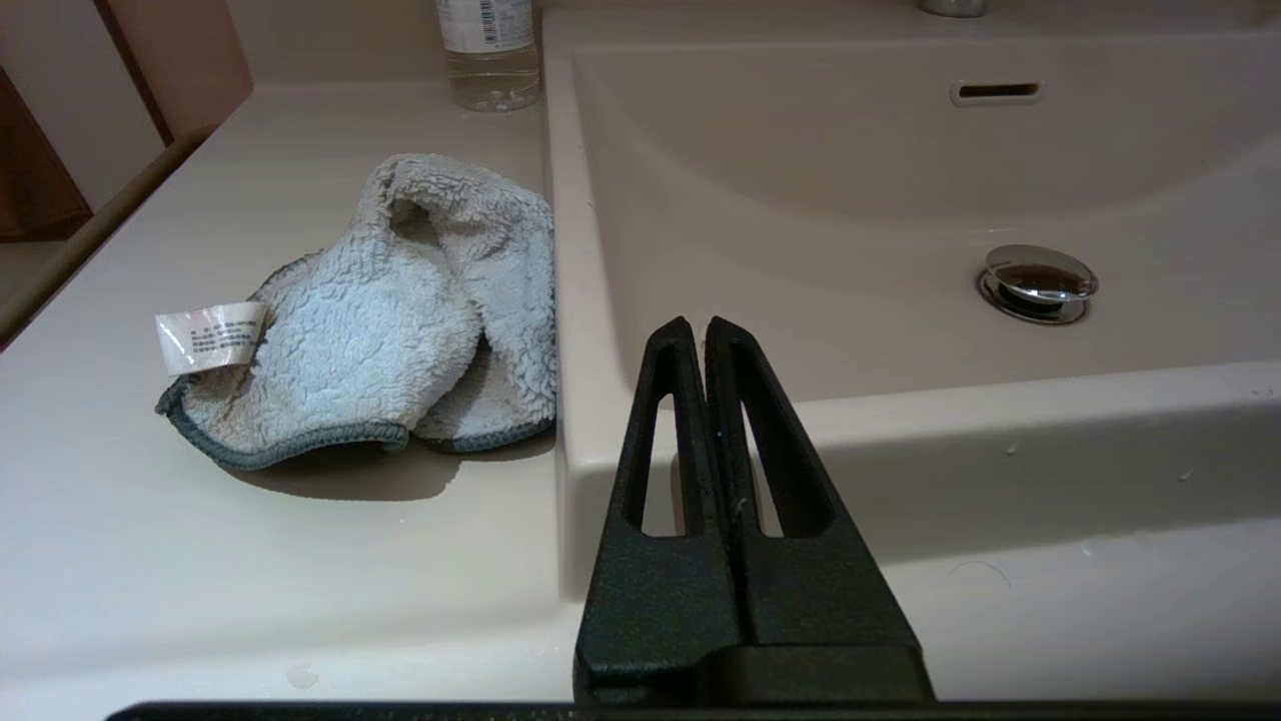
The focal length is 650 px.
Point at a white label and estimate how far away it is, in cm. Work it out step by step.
Position in the image: (211, 334)
Edges: (162, 346), (260, 330)
Size in the image = √((260 - 162)² + (346 - 330)²) = 99 px
Real size ≈ 3.0 cm
Distance from the camera = focal length · real size / size in the image = 650 · 3.0 / 99 = 19.7 cm
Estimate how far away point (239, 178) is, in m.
0.384
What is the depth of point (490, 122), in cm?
44.0
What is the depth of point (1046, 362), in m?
0.345
